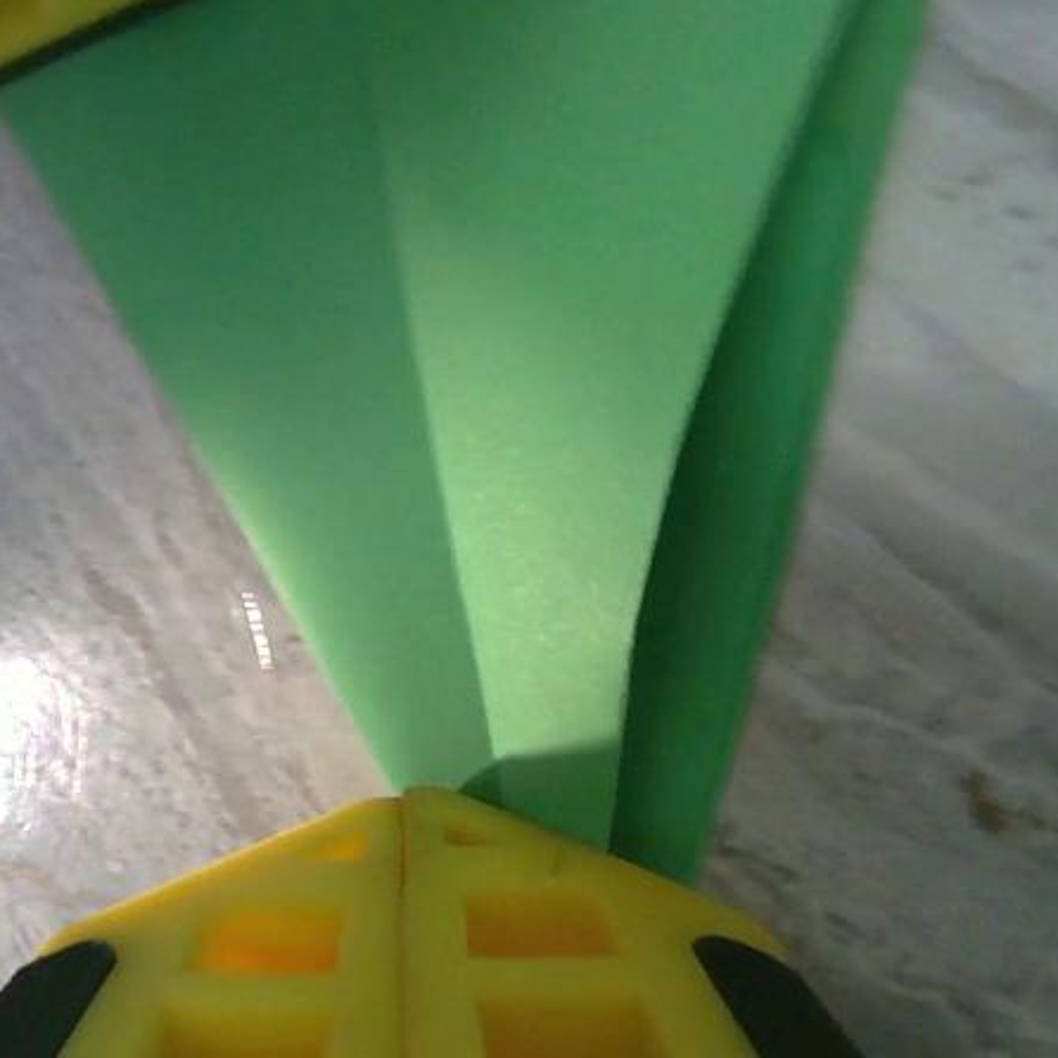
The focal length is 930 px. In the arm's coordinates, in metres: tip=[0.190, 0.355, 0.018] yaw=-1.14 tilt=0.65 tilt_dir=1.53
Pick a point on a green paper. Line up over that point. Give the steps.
Green paper: at (416, 202)
Spot straight below the gripper: (420, 827)
Gap right in the image ~ 0.002 m
Gap up in the image ~ 0.062 m
Image right, in the arm's axes = (cos(yaw), sin(yaw)) = (cos(-1.14), sin(-1.14)) = (0.418, -0.909)
Image up, in the arm's axes = (-sin(yaw), cos(yaw)) = (0.909, 0.418)
Move = gap right * image right + gap up * image up = 0.002 * (0.418, -0.909) + 0.062 * (0.909, 0.418) = (0.057, 0.024) m
Goal = tip + move = (0.190, 0.355) + (0.057, 0.024) = (0.247, 0.379) m
Length of the move = sqrt(0.057**2 + 0.024**2) = 0.062 m
Lined up before the move (within 0.02 m)? 0.062 >= 0.02, so no
